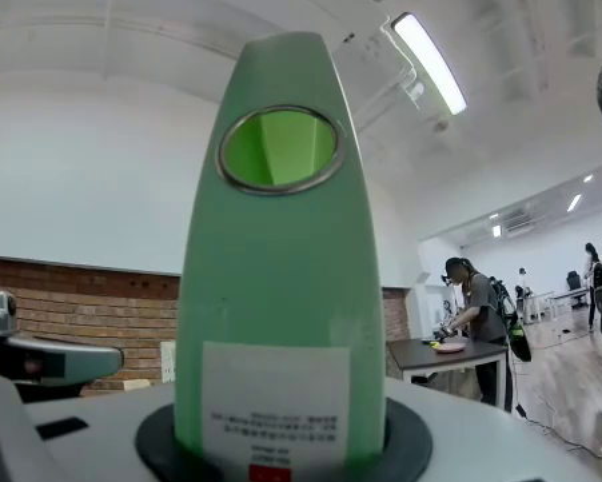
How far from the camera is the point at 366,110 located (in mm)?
1658

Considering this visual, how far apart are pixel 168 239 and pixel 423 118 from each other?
9.308ft

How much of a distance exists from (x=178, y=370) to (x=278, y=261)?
4.7 cm

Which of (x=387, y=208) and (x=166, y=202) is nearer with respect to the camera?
(x=166, y=202)

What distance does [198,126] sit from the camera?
57.22 inches

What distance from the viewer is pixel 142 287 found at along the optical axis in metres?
0.962

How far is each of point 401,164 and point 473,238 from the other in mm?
3852

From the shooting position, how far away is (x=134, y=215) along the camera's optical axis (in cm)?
95.1

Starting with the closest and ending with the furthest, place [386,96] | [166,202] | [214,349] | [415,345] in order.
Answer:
[214,349], [166,202], [386,96], [415,345]

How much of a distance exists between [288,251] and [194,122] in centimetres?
190.6

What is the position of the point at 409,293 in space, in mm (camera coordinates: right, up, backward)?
(1658, -754, -2818)

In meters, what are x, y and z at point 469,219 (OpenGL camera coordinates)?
(2.390, 0.373, -2.458)

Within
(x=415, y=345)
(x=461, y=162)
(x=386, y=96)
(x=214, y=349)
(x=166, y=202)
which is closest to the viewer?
(x=214, y=349)

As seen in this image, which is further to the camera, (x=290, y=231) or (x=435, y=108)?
(x=435, y=108)

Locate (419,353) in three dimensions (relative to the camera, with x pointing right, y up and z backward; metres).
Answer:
(0.990, -0.884, -1.368)

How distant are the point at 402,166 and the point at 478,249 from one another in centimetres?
399.1

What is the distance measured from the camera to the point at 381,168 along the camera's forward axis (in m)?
2.980

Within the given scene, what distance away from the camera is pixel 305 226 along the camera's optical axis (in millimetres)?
65

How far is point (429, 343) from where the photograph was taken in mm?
1631

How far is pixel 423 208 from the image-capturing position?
9.780 ft

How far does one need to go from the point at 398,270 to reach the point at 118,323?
301.9cm

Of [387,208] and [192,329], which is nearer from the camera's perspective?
[192,329]

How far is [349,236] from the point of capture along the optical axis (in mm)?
64
